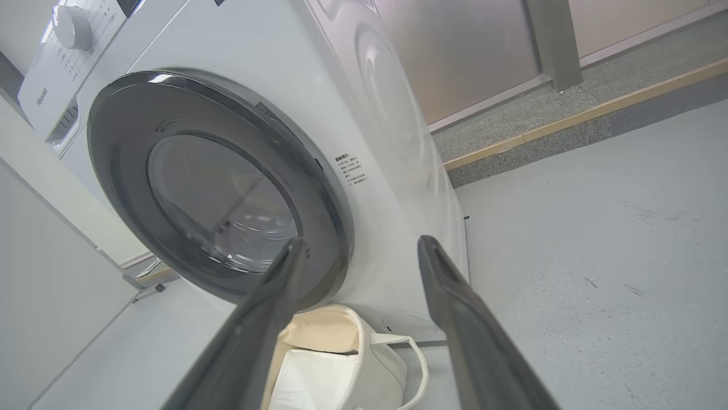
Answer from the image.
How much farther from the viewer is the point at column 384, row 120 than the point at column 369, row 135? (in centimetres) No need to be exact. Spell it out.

seven centimetres

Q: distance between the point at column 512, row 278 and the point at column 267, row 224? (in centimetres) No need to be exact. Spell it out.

fifty-six centimetres

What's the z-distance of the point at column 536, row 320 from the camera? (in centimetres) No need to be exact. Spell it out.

fifty-five centimetres

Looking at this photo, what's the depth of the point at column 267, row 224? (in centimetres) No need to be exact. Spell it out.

fifty-five centimetres

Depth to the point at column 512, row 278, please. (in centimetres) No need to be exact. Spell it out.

sixty-five centimetres

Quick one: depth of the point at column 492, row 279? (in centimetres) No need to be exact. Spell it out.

sixty-seven centimetres

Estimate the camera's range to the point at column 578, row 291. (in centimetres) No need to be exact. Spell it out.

fifty-five centimetres

